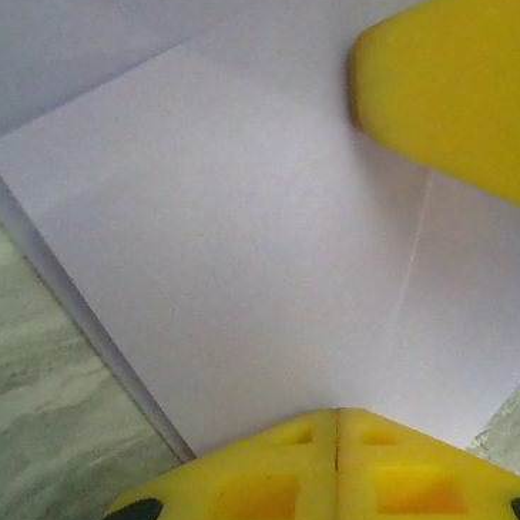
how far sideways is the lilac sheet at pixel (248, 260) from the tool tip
left 12 mm

